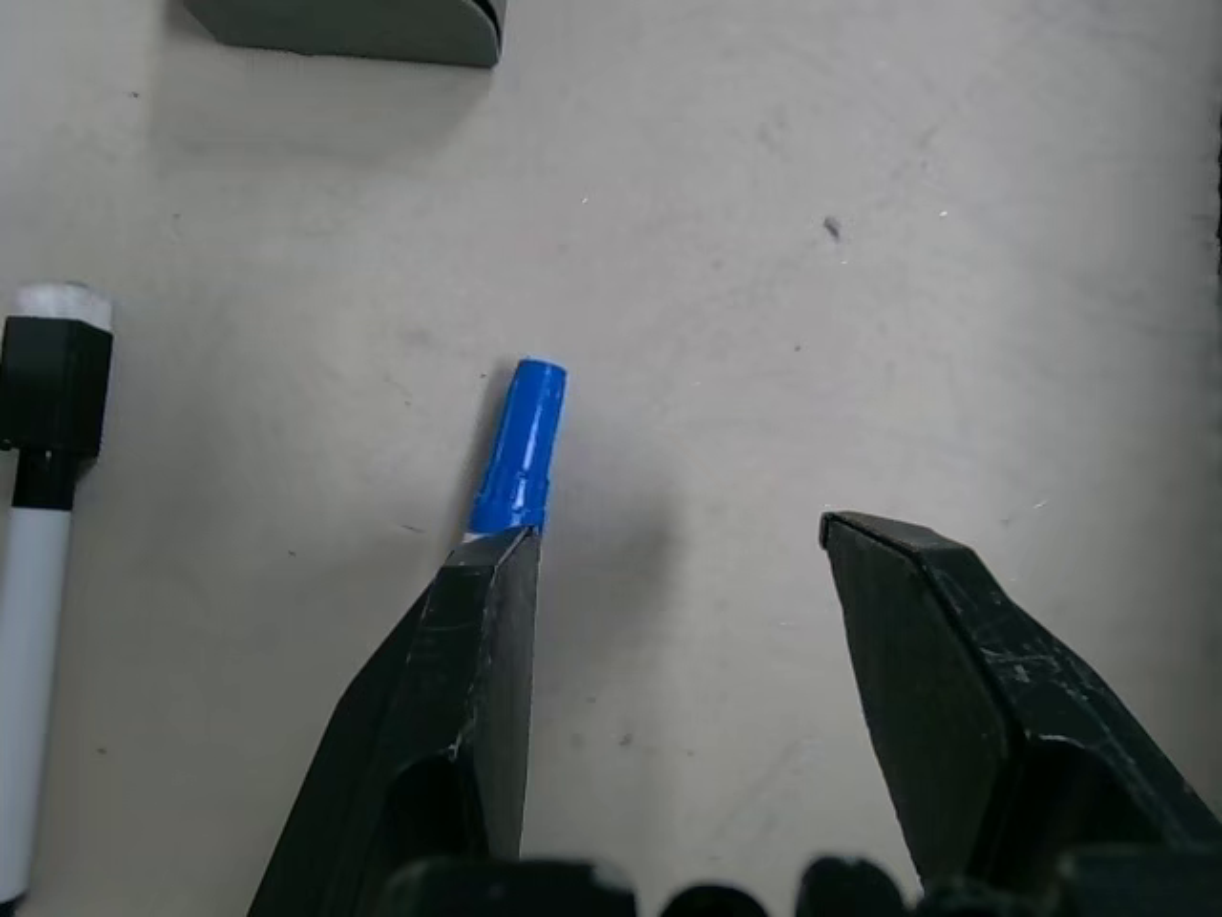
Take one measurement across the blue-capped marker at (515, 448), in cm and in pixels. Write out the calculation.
Physical size: about 1.1 cm
Edge pixels: (491, 443), (553, 456)
Size in pixels = sqrt((553 - 491)^2 + (456 - 443)^2) = 63 px
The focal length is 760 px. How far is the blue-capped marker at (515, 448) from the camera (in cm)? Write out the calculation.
Distance from the camera = focal length * physical size / size in pixels = 760 * 1.1 / 63 = 13.3 cm
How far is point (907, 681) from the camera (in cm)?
8.0
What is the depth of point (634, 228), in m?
0.141
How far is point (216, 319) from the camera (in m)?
0.134
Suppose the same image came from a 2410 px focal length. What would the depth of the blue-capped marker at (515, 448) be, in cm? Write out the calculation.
Distance from the camera = focal length * physical size / size in pixels = 2410 * 1.1 / 63 = 42.1 cm
